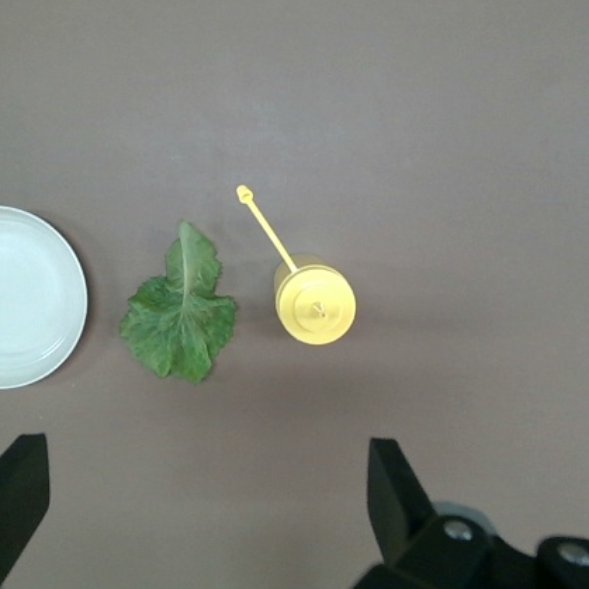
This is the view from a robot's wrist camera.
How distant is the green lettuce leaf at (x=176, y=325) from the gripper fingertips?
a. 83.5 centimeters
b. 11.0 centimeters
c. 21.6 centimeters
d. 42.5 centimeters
d
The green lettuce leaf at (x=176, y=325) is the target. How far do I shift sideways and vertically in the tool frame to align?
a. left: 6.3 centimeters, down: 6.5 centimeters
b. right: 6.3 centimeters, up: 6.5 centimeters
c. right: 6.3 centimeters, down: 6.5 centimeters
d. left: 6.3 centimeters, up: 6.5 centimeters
a
